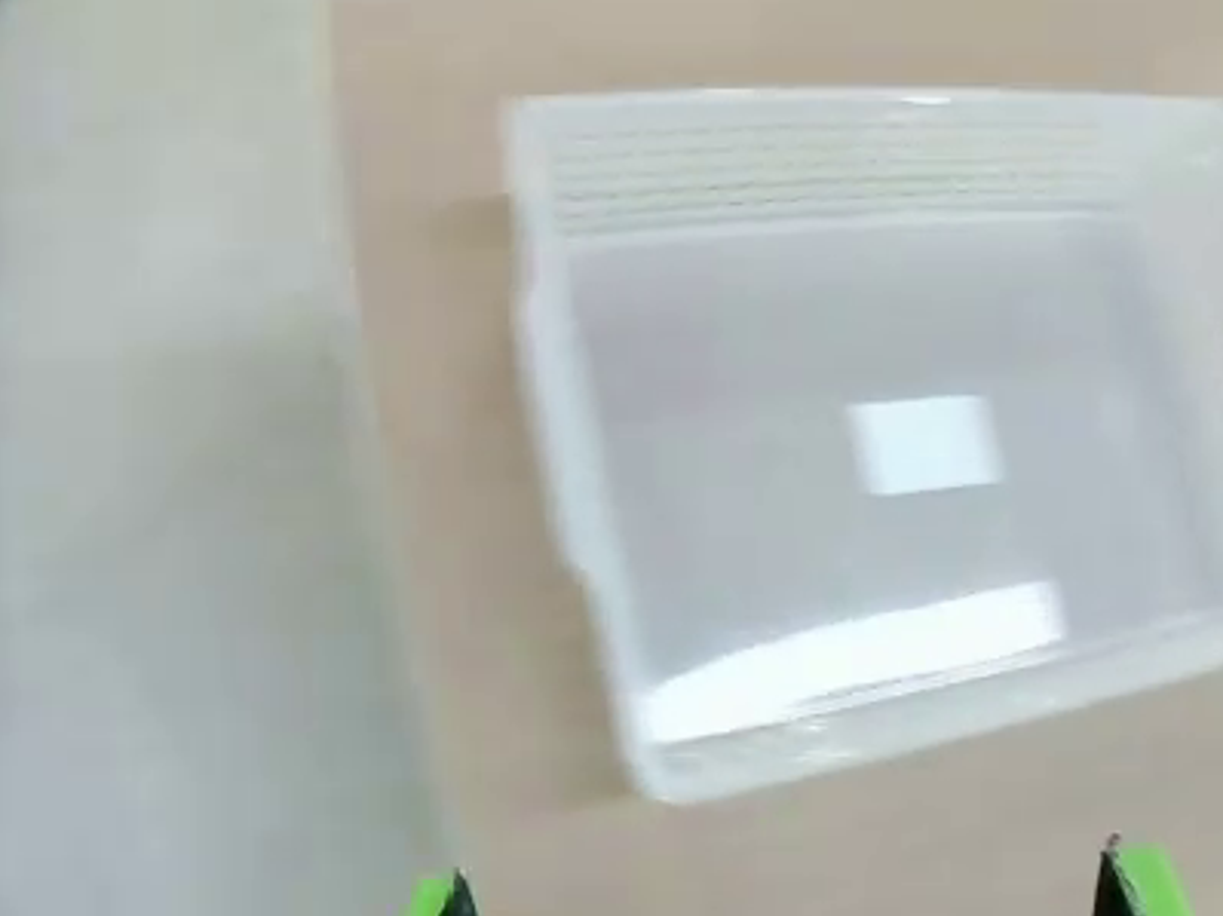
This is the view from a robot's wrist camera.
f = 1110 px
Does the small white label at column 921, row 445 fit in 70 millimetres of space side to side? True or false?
true
